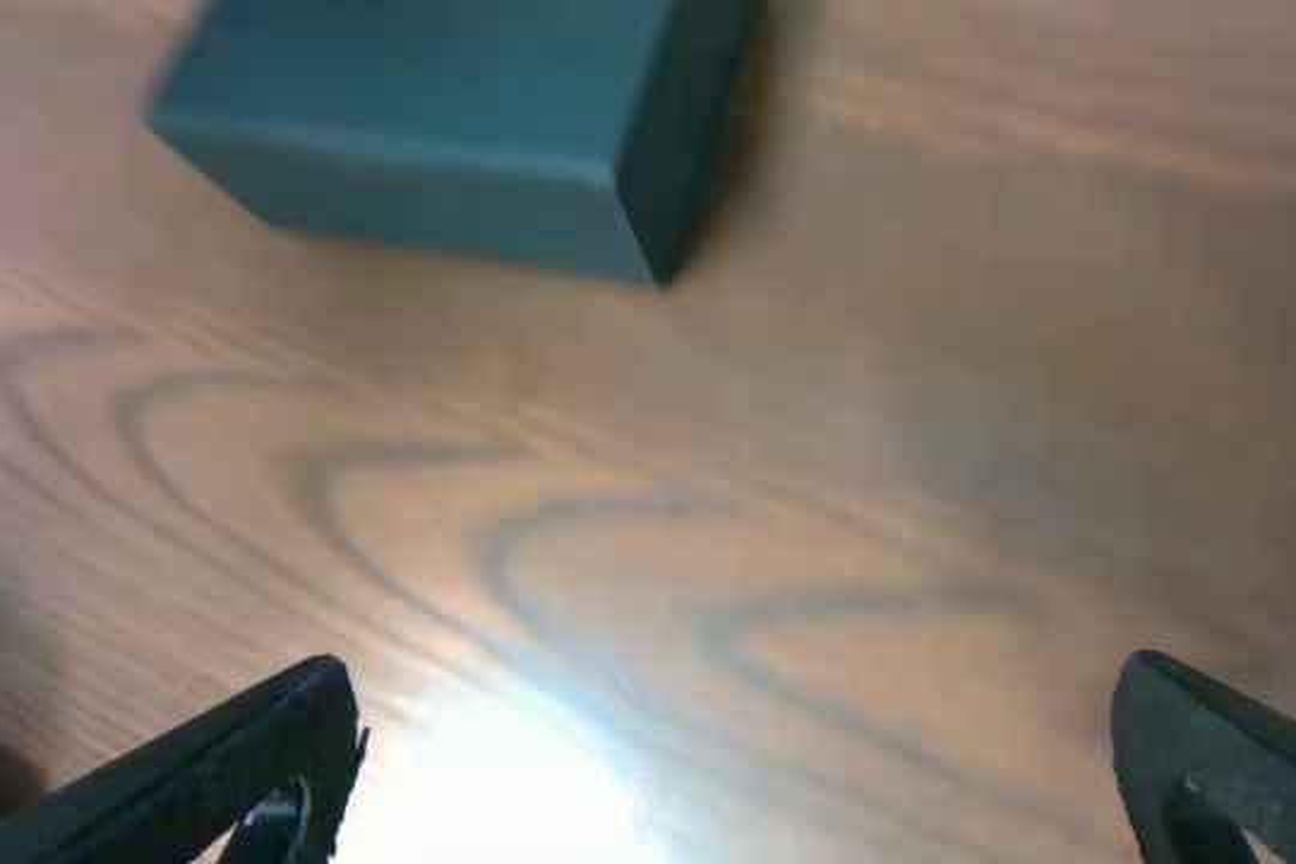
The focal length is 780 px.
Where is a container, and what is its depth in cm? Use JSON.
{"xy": [445, 109], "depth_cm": 27.4}
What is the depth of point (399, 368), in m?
0.350
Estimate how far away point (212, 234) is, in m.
0.398
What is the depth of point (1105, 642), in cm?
26.1
